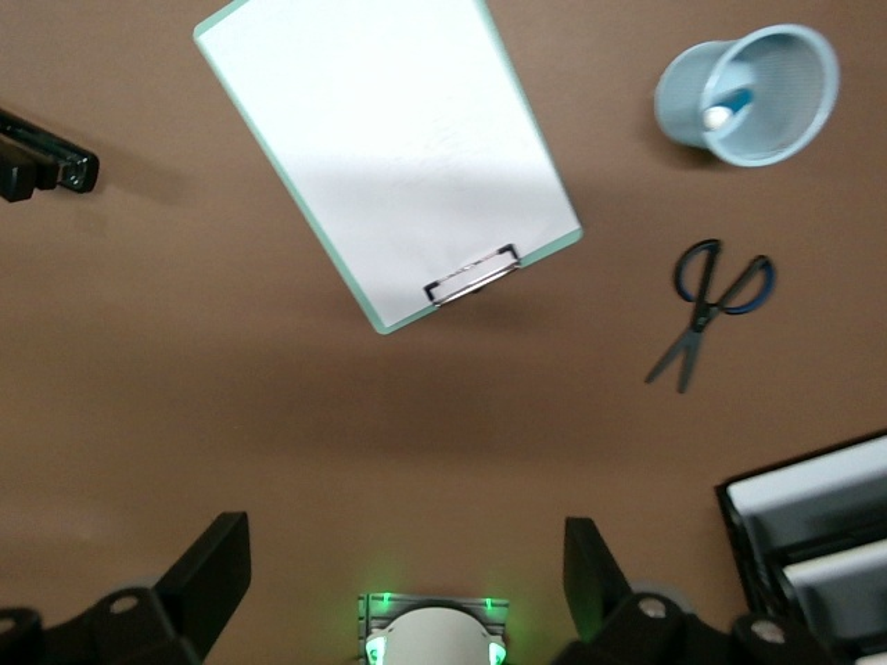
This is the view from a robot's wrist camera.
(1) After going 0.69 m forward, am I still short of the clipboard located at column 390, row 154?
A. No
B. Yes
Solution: A. No
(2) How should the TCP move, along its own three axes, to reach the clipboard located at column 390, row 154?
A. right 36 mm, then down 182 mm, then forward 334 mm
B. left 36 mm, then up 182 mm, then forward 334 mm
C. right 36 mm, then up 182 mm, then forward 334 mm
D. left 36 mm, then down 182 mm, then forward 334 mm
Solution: B. left 36 mm, then up 182 mm, then forward 334 mm
